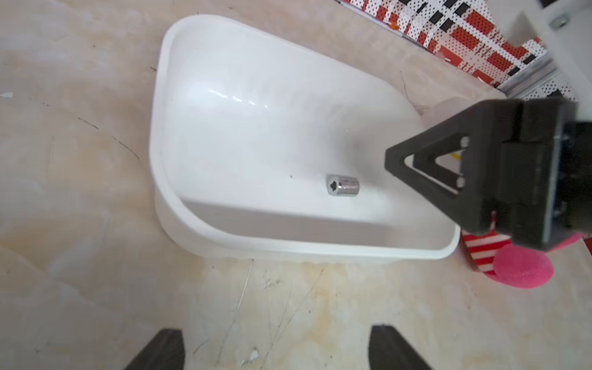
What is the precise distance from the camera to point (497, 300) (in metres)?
0.357

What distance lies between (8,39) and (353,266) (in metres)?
0.309

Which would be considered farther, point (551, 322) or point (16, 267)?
point (551, 322)

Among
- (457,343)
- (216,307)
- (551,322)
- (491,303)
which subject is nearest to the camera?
(216,307)

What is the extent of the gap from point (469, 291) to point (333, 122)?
22.1cm

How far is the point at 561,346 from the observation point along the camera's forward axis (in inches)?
15.15

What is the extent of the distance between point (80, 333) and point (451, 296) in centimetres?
31.8

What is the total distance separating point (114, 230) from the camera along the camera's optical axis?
0.183 meters

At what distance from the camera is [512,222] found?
15.5 centimetres

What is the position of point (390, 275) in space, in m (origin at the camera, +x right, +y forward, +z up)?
(0.086, 0.289, -0.077)

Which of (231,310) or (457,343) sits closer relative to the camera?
(231,310)

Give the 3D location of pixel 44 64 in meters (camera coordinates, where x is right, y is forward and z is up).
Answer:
(-0.180, 0.200, 0.081)

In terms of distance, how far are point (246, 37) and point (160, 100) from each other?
0.323 ft

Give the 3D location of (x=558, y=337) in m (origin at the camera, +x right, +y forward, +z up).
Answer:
(0.310, 0.390, -0.168)

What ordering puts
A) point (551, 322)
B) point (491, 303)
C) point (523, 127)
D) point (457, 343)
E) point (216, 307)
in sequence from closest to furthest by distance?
point (523, 127), point (216, 307), point (457, 343), point (491, 303), point (551, 322)

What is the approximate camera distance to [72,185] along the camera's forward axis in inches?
7.07

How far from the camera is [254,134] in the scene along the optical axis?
0.267m

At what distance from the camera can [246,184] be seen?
0.797 ft

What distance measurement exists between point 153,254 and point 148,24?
0.659 ft

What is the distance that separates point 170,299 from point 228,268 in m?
0.042

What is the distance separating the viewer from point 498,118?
16.2cm

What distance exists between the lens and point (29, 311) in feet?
0.483

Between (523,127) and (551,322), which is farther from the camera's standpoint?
(551,322)
